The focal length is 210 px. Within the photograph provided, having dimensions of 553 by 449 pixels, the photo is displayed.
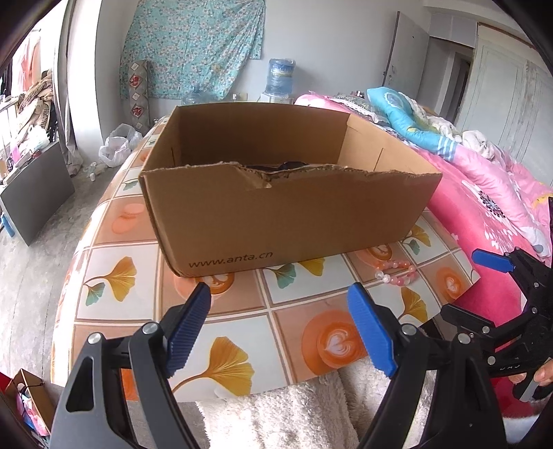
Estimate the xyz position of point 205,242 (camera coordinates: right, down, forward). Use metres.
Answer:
(-0.055, 0.008, 0.158)

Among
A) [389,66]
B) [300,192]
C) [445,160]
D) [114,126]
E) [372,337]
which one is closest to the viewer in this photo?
[372,337]

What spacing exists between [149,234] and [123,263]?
47 mm

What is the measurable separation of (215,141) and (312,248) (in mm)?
225

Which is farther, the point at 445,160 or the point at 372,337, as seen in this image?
the point at 445,160

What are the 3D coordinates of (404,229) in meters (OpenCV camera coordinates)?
(0.167, -0.004, 0.244)

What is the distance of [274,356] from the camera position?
146mm

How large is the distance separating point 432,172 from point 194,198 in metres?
0.259

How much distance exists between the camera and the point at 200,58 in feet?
4.441

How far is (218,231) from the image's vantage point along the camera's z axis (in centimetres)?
15.3

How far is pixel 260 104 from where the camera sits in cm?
28.3

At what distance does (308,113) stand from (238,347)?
34.2cm

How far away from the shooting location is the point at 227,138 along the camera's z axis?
30.3 cm

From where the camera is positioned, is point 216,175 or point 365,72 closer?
point 216,175

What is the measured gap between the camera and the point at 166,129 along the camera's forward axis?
170mm

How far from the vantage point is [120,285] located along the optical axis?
161mm

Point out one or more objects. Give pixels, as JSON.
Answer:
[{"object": "wall", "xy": [305, 34]}]

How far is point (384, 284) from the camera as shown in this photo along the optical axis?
0.207 metres
